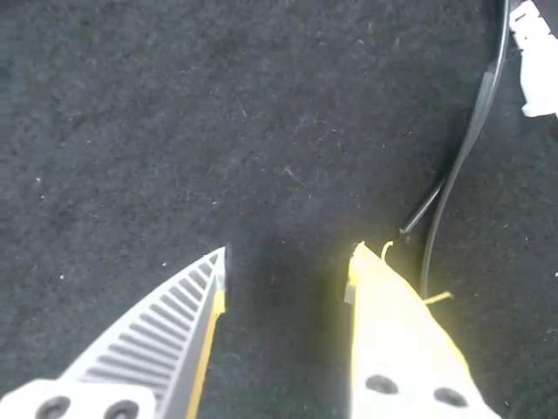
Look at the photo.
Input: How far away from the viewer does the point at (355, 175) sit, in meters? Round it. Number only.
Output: 0.14
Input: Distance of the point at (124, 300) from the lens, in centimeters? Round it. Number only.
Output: 14
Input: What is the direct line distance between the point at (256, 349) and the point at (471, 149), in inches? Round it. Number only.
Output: 4
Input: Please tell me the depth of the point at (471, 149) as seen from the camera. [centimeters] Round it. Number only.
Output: 14
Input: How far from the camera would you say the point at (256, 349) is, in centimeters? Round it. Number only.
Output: 14
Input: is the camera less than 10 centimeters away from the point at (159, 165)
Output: No
